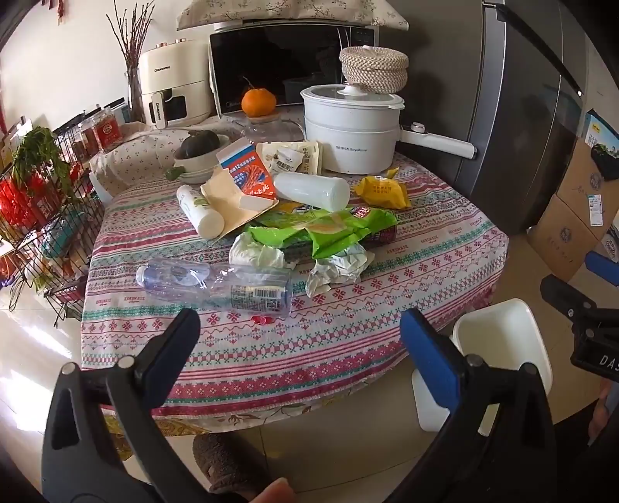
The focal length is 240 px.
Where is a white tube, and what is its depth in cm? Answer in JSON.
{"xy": [327, 192], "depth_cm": 32.0}
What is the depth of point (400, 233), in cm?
38.5
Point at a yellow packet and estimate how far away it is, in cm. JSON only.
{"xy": [383, 192], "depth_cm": 42.9}
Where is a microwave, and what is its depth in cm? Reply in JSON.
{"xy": [284, 58], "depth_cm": 47.4}
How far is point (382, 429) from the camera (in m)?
0.394
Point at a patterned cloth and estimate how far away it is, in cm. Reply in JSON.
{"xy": [246, 374], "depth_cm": 23.6}
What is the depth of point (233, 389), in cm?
22.6
